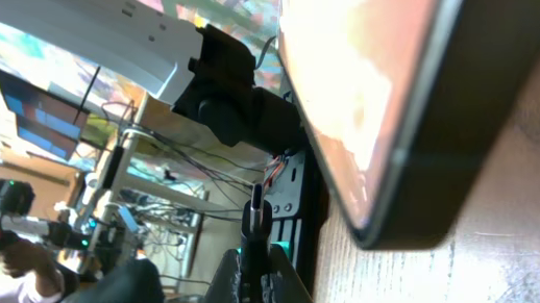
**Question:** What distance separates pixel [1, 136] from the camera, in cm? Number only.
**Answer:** 283.9

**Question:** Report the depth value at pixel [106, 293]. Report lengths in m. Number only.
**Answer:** 1.033

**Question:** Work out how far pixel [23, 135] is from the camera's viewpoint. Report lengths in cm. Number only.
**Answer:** 217.5

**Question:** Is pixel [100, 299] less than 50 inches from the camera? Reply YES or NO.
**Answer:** YES

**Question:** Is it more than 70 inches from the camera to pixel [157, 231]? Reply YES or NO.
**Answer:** YES

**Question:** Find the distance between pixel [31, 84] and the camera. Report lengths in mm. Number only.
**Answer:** 1415

